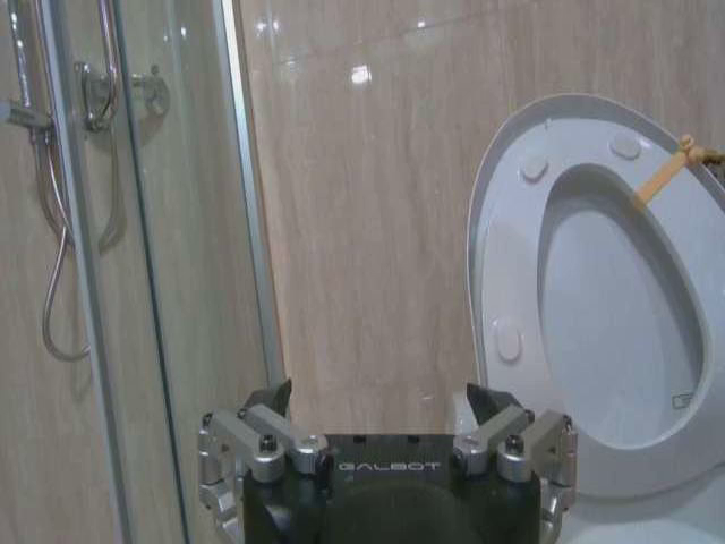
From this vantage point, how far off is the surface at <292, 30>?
34.4 in
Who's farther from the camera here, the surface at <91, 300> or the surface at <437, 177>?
The surface at <437, 177>
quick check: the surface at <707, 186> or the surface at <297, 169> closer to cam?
The surface at <707, 186>
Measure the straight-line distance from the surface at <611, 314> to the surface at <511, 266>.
6.5 in
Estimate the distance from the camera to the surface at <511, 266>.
20.6 in
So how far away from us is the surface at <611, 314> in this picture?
21.3 in
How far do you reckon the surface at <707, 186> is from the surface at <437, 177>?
18.1 in
